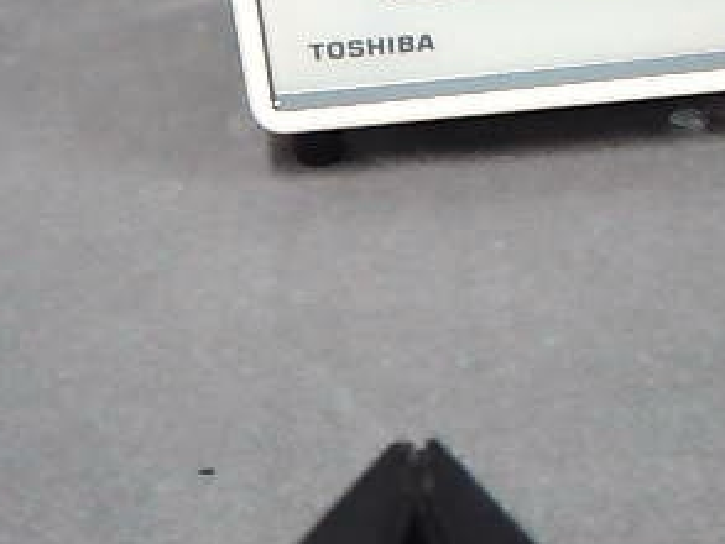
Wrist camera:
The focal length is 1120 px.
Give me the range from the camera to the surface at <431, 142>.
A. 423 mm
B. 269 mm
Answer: A
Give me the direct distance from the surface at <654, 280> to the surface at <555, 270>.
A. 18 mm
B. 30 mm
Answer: B
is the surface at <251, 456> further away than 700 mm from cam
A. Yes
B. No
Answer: B
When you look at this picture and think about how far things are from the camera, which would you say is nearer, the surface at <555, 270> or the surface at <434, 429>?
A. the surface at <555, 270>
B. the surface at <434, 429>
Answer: B
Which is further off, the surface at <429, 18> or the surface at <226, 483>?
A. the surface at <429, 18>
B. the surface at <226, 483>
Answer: A
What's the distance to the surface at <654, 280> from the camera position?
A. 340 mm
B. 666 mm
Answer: A
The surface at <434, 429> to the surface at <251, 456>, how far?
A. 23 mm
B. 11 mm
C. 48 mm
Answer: C
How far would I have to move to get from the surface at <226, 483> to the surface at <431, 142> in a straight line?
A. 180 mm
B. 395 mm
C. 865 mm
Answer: A
